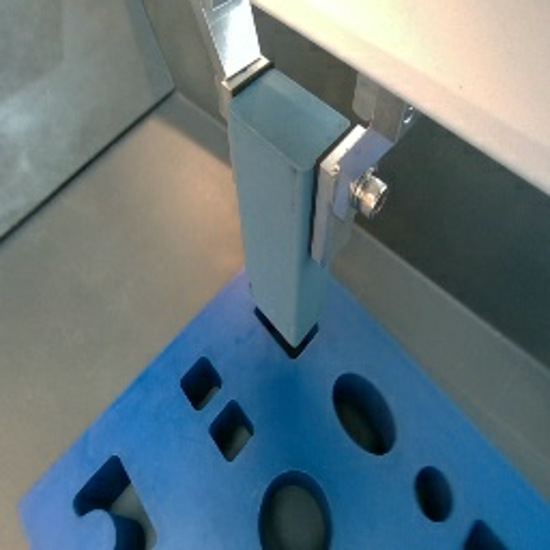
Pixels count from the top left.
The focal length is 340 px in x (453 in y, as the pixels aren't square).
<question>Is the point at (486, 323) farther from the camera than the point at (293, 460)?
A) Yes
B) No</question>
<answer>A) Yes</answer>
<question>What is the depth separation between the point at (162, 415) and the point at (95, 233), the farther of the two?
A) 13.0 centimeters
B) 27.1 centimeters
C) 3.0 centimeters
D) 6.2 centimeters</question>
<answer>A) 13.0 centimeters</answer>
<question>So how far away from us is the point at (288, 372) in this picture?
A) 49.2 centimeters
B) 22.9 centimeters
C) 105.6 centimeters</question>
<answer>B) 22.9 centimeters</answer>
